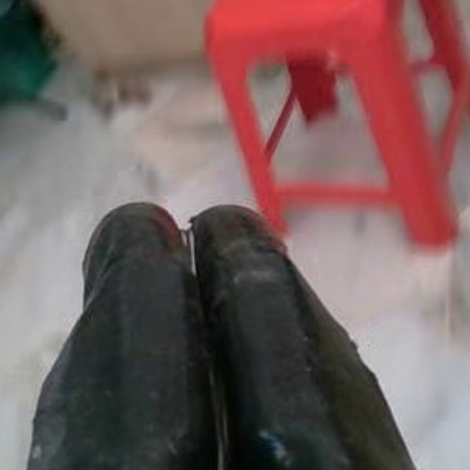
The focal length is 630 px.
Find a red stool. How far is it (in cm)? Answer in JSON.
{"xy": [312, 2], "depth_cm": 80.2}
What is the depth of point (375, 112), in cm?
83.4
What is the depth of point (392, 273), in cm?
98.7
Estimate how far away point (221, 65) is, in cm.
90.6
